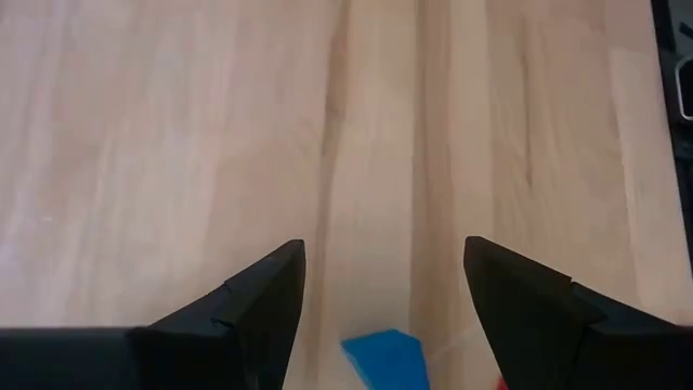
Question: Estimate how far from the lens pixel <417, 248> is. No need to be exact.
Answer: Roughly 7 in from the viewpoint.

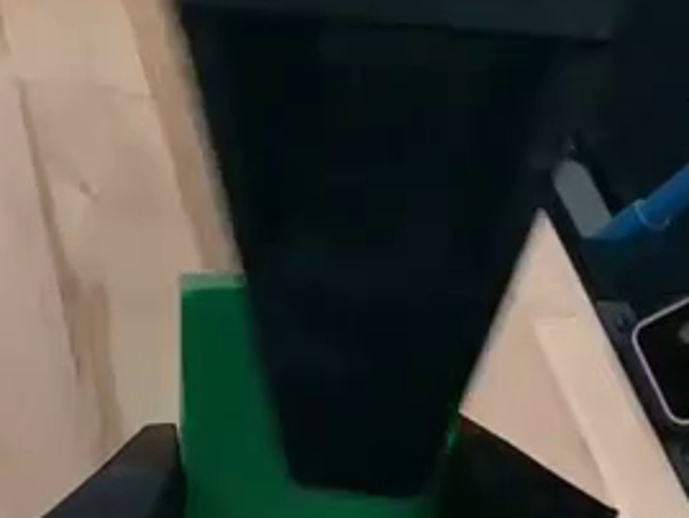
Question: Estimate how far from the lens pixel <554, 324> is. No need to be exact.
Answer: Roughly 13 in from the viewpoint.

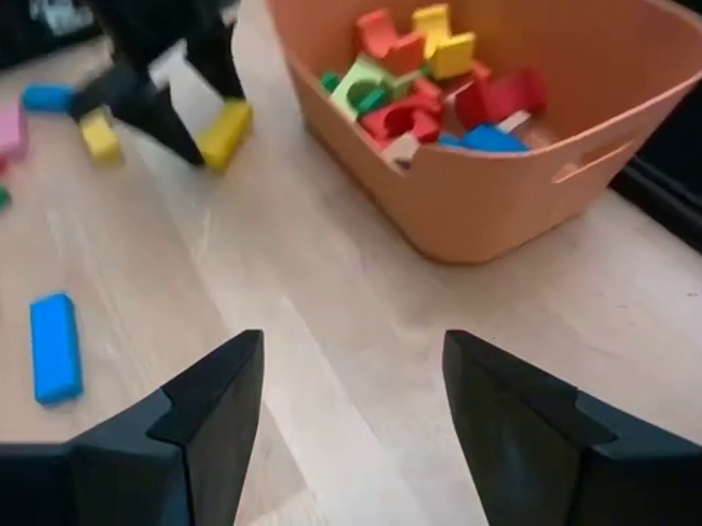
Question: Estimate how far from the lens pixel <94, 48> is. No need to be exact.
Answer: Roughly 21 in from the viewpoint.

